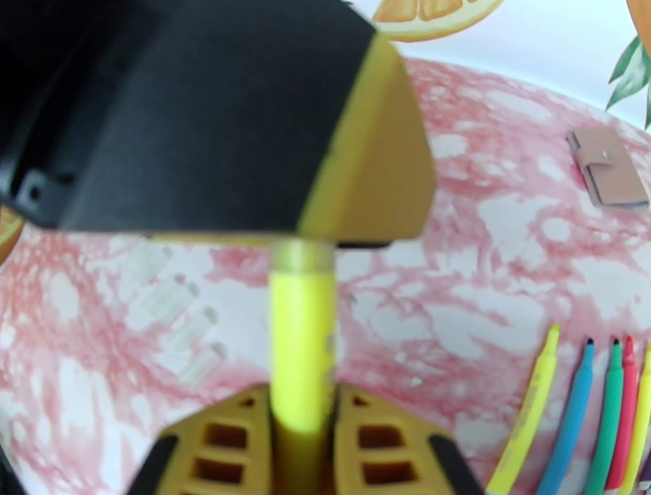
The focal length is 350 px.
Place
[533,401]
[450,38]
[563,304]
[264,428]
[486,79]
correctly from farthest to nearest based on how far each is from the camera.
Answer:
[450,38]
[486,79]
[563,304]
[533,401]
[264,428]

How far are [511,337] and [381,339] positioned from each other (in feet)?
0.30

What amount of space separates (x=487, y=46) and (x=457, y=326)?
377 mm

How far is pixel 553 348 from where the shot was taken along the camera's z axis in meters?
0.18

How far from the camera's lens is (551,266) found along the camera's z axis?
22.0cm

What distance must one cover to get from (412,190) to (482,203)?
231mm

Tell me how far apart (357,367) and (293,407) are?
0.485ft

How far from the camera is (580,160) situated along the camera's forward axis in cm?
25.3

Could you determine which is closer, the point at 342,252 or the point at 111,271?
the point at 342,252

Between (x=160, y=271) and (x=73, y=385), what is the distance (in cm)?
14.5

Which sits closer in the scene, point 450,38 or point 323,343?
point 323,343

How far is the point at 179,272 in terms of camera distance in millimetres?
277

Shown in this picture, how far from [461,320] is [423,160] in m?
0.18

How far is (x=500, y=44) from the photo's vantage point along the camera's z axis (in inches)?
13.78

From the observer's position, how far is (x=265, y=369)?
0.721 ft

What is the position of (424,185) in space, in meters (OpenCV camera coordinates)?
(0.020, -0.012, 0.067)

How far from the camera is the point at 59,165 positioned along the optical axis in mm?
43

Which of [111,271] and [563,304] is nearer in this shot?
[563,304]

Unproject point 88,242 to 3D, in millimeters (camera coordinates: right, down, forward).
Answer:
(-269, -3, 322)

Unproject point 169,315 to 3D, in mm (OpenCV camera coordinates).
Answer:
(-126, 56, 255)

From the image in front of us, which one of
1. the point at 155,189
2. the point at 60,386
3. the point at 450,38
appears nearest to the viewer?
the point at 155,189

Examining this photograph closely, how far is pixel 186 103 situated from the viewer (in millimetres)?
39

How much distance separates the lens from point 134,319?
0.26 metres
